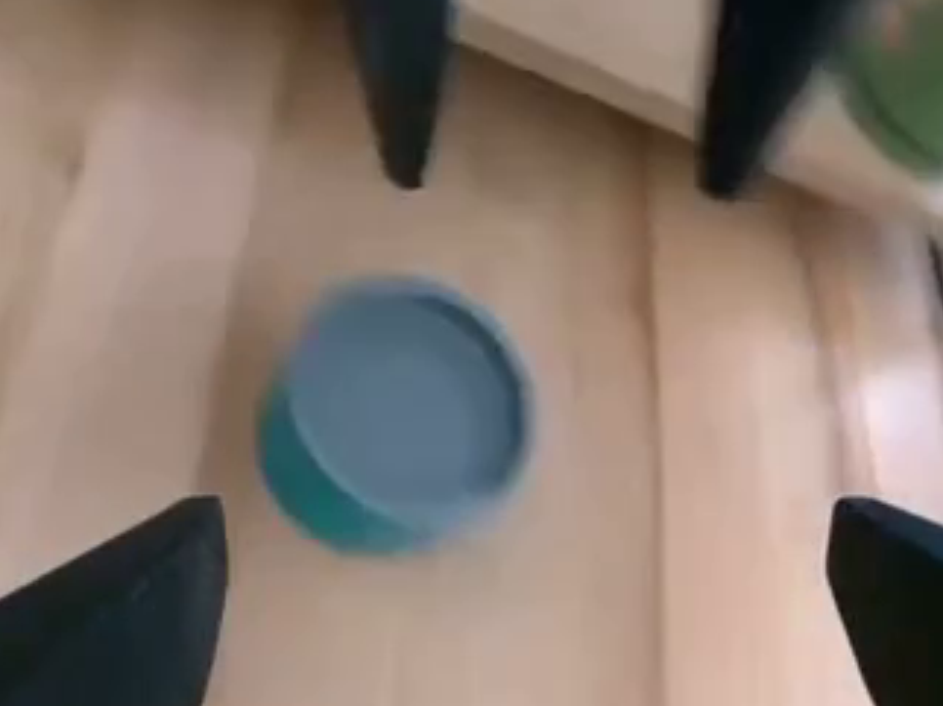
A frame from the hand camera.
Q: 11 centimeters wide hole, the teal can at pixel (396,402) pass or not
Write 1 for yes and 0 for no.
A: 1
